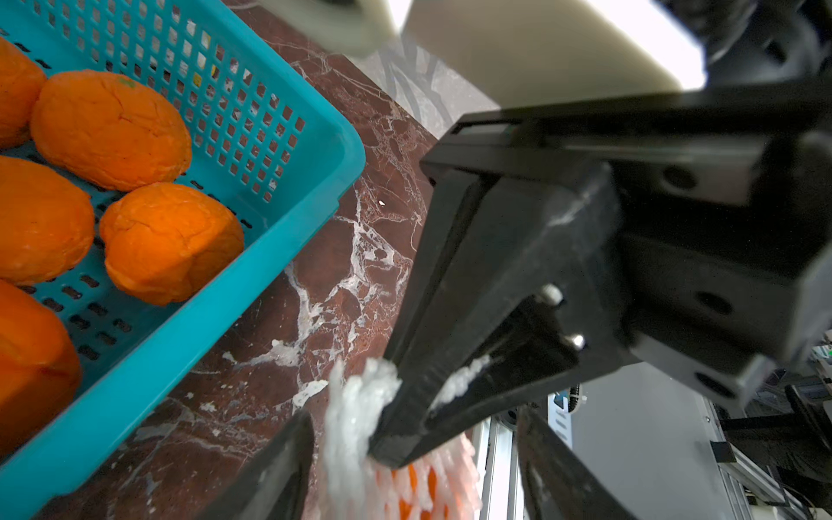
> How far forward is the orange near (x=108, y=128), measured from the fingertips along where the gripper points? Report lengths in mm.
112 mm
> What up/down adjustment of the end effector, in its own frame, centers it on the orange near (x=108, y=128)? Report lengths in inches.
up by 3.0 in
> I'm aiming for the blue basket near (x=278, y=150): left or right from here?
left
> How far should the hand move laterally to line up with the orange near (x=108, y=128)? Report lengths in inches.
left by 6.7 in
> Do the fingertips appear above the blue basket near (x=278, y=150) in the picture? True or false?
false
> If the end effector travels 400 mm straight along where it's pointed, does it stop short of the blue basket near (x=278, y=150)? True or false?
false
